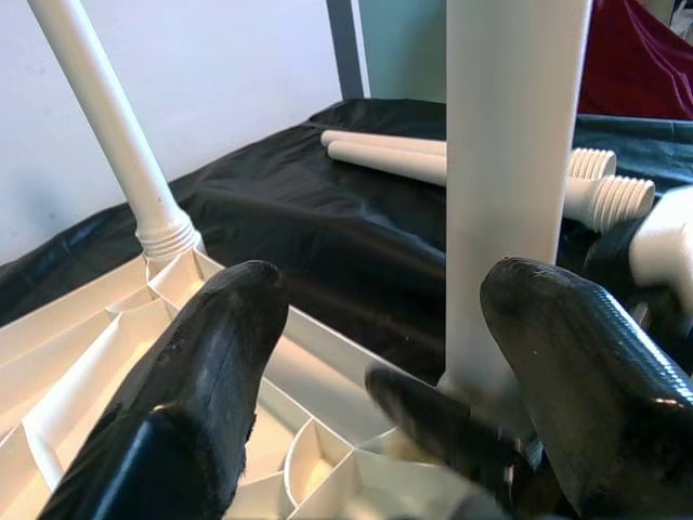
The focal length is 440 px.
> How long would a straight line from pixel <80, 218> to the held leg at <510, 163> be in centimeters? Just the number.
60.8
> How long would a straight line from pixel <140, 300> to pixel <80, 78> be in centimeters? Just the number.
15.7
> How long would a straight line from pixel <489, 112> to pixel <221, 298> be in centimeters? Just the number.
8.4
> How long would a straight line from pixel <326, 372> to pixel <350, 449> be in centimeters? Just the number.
6.7
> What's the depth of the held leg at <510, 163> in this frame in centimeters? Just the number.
12.0
